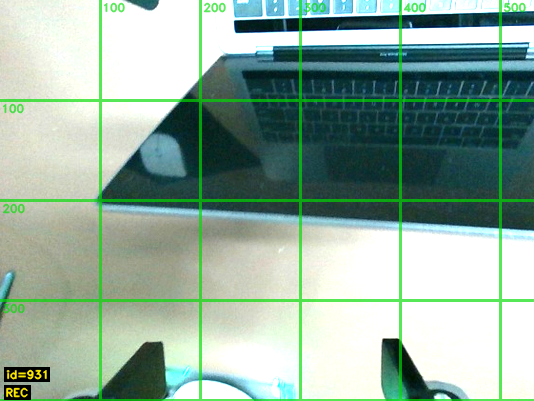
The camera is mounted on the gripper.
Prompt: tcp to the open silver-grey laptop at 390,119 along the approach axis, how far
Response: ~7.4 centimetres

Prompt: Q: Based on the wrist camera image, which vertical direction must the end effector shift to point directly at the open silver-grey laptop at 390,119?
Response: up

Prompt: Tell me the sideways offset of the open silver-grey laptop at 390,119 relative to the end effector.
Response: 6.8 centimetres to the right

